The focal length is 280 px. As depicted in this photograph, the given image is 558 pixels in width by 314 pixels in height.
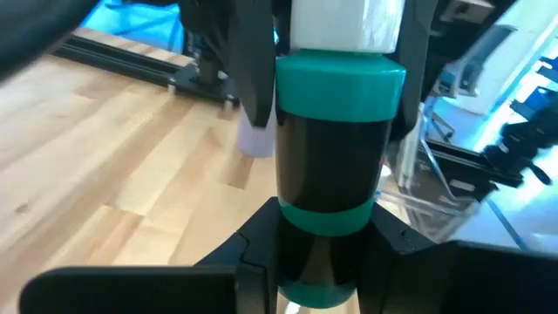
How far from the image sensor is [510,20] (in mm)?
3238

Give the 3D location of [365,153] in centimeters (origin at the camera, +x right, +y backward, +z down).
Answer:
(2.2, -7.5, -0.2)

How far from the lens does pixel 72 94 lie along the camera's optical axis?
1.403 feet

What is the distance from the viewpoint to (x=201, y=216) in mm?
305

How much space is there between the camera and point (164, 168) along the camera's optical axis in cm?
34.9

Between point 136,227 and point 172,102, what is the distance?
0.274m

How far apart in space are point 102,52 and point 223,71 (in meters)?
0.246

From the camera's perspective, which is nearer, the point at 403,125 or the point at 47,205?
the point at 403,125

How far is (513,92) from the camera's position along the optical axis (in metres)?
3.654

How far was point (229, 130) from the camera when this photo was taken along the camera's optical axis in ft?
1.515

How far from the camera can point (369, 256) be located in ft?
0.229

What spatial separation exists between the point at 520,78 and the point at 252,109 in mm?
4747

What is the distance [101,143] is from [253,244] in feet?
1.206

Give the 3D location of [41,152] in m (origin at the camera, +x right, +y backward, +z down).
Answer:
(-0.274, -0.319, -0.008)

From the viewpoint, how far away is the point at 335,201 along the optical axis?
0.079m

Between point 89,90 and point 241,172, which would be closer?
point 241,172

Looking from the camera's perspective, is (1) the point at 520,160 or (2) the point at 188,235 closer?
(2) the point at 188,235
